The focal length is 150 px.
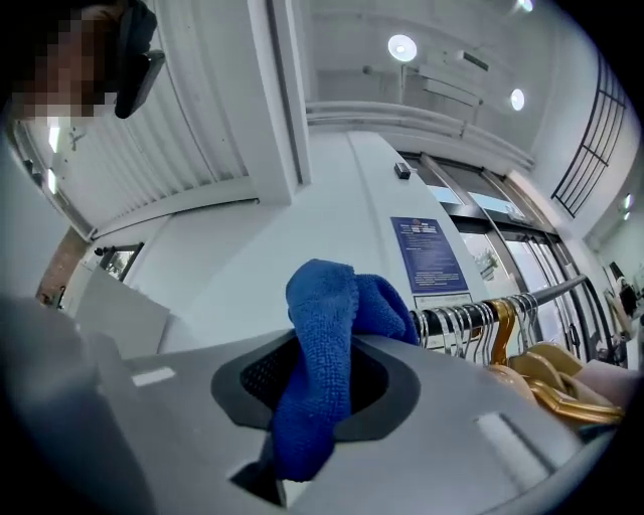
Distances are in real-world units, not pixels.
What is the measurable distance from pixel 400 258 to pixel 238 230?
911 millimetres

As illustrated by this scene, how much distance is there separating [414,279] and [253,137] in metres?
1.041

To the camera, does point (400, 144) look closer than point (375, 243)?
No

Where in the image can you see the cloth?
(325, 367)

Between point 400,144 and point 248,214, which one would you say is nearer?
point 248,214

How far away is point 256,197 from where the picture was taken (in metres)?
1.010

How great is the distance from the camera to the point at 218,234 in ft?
2.802

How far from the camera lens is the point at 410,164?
2.257 metres

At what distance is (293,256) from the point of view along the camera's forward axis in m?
0.715

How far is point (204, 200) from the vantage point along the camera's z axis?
1.039 m

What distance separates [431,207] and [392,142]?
2304mm

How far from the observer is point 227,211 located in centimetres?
98.8

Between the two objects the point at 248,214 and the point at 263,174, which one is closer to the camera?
the point at 263,174

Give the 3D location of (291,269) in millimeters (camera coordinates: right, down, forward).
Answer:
(-144, 64, 677)

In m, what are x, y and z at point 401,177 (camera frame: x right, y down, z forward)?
(0.638, -0.628, 1.068)

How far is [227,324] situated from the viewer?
0.540 meters

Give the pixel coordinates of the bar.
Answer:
(524, 300)

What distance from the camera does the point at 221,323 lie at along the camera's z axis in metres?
0.542

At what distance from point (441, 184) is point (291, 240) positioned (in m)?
2.502
